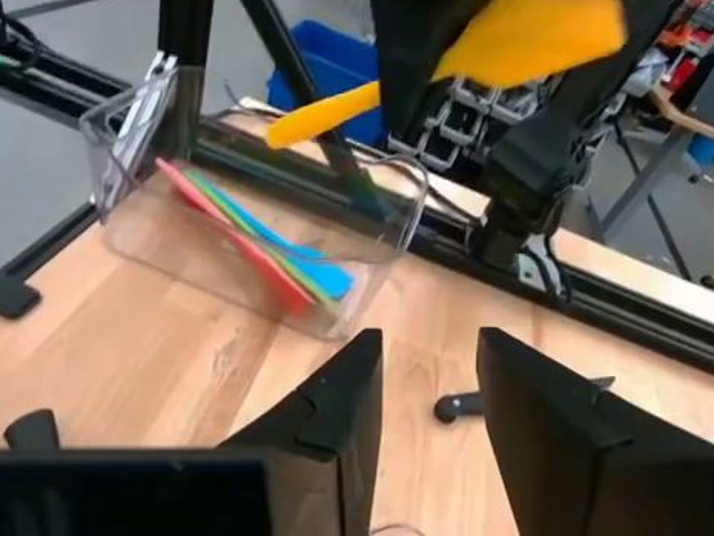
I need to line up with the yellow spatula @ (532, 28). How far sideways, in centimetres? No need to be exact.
5 centimetres to the right
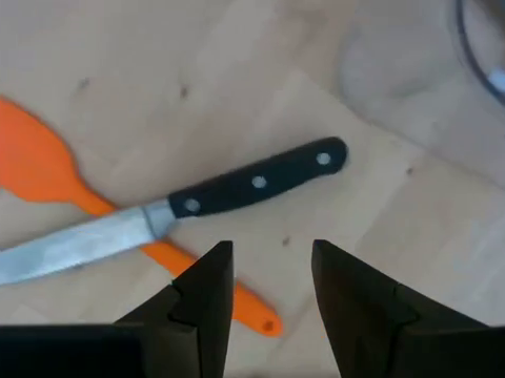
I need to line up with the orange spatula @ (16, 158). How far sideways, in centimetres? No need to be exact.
12 centimetres to the left
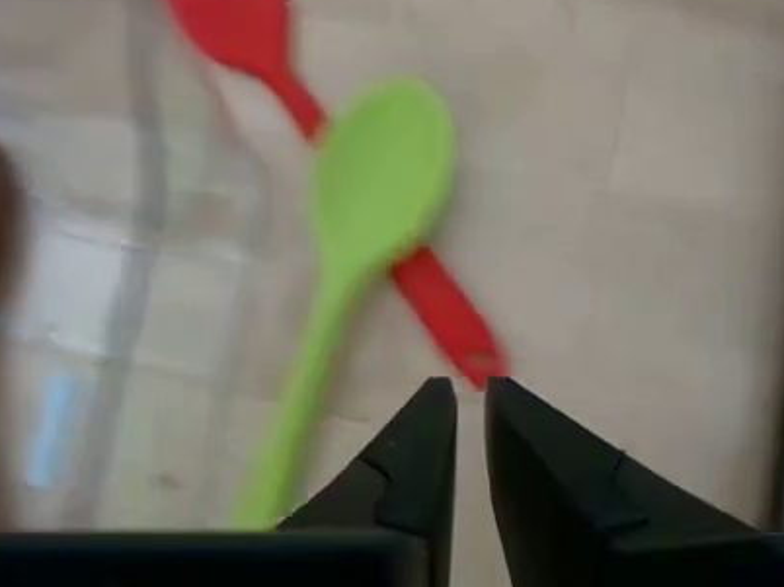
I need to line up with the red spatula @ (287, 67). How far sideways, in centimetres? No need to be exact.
6 centimetres to the left
